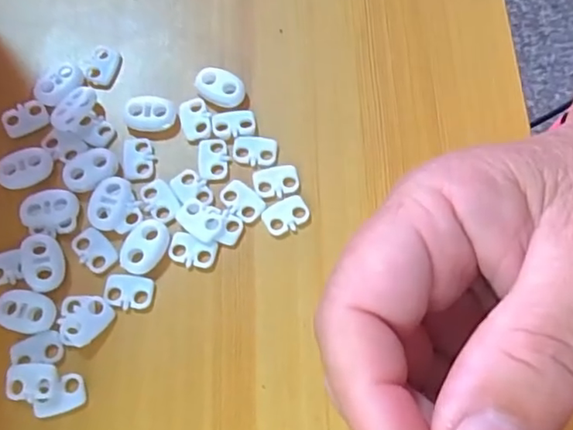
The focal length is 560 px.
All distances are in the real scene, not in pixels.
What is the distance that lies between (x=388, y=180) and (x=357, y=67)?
0.186 ft

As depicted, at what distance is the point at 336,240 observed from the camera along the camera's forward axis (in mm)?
223

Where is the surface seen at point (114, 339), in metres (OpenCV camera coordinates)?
(-0.064, 0.046, 0.209)

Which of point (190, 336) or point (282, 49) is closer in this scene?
point (190, 336)

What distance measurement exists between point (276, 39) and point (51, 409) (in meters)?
0.18

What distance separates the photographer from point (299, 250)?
22.1cm

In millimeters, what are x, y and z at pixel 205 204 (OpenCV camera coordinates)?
(-32, -4, 225)

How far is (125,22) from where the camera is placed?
0.858 feet

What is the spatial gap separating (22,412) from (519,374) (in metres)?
0.17

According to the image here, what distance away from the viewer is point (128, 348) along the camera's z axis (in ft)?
0.68

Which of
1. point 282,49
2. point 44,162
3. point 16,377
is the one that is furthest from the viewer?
point 282,49

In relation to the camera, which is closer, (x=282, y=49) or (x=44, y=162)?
(x=44, y=162)

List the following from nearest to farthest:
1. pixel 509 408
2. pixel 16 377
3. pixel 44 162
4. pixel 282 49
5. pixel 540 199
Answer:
pixel 509 408, pixel 540 199, pixel 16 377, pixel 44 162, pixel 282 49

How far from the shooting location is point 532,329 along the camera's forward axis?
0.356 ft

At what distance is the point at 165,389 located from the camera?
0.20m

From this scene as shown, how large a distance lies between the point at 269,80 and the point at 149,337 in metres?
0.12

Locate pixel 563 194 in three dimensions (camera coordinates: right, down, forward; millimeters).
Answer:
(61, -5, 125)

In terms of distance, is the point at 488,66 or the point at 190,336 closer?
the point at 190,336

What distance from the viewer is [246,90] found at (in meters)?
0.25

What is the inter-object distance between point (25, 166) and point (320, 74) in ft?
0.43

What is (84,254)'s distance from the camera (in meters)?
0.22

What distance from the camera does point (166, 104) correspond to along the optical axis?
0.24m

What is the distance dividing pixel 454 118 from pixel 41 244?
176mm
